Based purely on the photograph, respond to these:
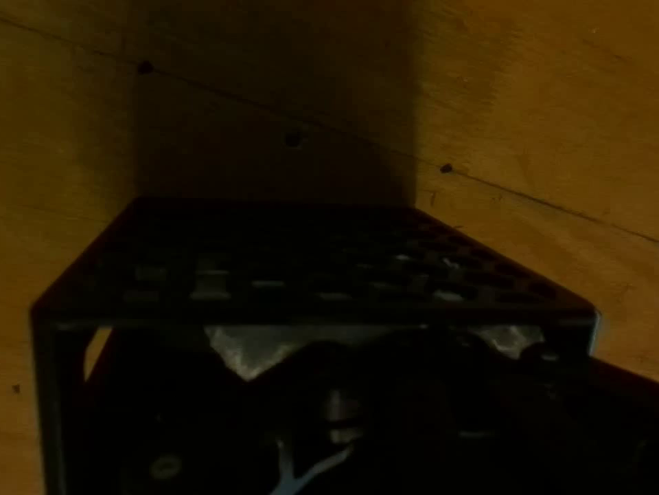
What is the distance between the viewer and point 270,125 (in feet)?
0.755

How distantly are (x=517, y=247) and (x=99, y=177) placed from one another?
0.212m

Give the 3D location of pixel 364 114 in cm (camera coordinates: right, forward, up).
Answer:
(1.6, 23.7, 6.2)

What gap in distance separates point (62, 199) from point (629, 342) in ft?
1.051

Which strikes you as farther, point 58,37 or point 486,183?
point 486,183

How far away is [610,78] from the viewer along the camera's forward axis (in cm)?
25.7

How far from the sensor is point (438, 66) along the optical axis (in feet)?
0.781

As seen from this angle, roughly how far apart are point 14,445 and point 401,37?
27.3 centimetres

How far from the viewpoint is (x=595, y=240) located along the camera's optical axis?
28.2 centimetres

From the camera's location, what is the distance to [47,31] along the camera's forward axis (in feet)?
0.664

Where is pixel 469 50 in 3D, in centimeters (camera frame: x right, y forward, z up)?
(6.5, 23.9, 9.2)

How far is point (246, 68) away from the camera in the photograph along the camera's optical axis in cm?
22.1

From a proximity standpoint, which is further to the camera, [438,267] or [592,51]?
[592,51]

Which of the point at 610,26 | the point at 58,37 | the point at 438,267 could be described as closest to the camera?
the point at 438,267

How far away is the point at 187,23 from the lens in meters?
0.212

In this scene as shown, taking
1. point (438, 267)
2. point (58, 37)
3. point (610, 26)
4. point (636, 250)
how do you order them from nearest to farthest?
point (438, 267) → point (58, 37) → point (610, 26) → point (636, 250)

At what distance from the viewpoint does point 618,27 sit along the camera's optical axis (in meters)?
0.250

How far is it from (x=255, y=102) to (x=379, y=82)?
0.058 meters

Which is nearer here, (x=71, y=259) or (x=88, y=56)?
(x=88, y=56)

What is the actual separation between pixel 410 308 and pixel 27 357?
205mm

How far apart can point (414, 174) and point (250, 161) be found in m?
0.081

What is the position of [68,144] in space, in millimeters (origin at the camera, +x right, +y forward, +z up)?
(-113, 215, 44)

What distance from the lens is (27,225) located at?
0.724 feet
